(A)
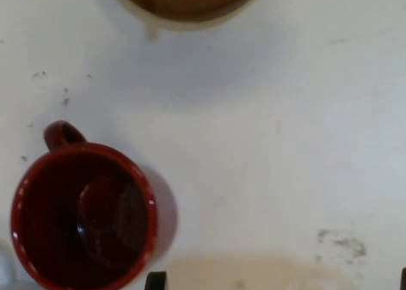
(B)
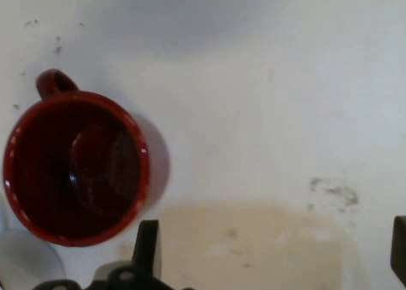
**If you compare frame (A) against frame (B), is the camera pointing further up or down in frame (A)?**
up

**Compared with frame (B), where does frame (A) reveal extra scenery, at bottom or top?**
top

